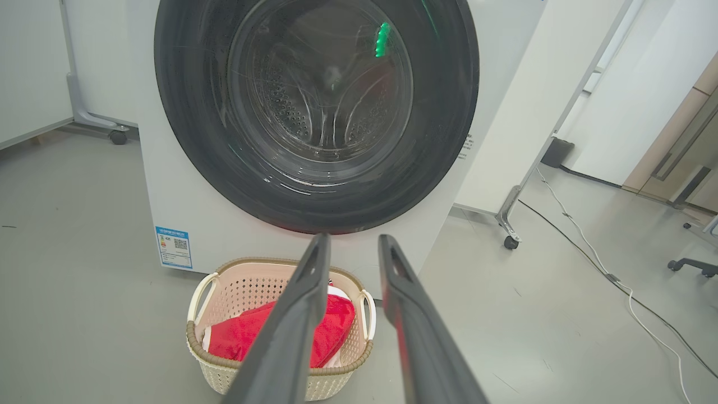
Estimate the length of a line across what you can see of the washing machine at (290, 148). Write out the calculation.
Actual span ≈ 57.8 cm
Edge pixels: (141, 148), (478, 148)
Apparent span = 478 - 141 = 337 px
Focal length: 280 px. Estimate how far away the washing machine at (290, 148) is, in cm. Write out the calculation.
Distance from the camera = focal length * actual span / apparent span = 280 * 57.8 / 337 = 48.0 cm
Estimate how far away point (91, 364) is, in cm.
42.4
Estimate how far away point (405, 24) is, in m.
0.368
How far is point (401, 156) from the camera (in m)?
0.459
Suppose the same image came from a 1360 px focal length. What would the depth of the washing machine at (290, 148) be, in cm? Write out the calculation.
Distance from the camera = focal length * actual span / apparent span = 1360 * 57.8 / 337 = 233.3 cm
